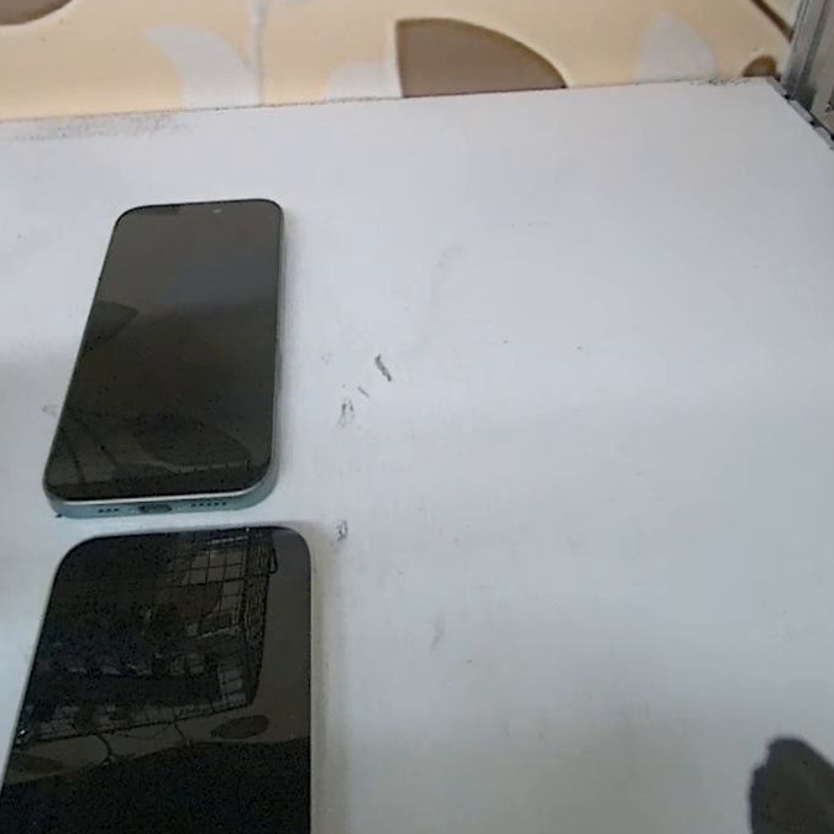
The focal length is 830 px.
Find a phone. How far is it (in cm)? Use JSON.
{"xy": [161, 444], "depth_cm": 26.6}
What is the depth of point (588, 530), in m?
0.245
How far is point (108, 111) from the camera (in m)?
0.485
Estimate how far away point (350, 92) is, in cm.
48.9
